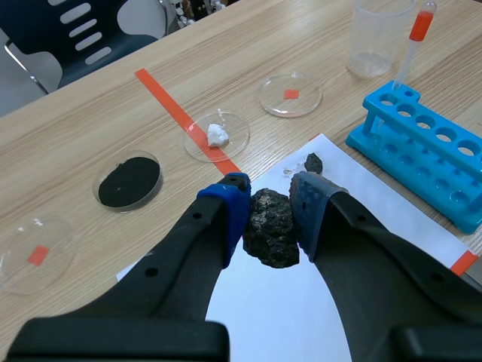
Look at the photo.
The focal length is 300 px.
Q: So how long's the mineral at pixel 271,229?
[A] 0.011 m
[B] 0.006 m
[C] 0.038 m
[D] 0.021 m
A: [C]
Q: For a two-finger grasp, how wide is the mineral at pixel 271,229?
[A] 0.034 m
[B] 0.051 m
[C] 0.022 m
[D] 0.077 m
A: [C]
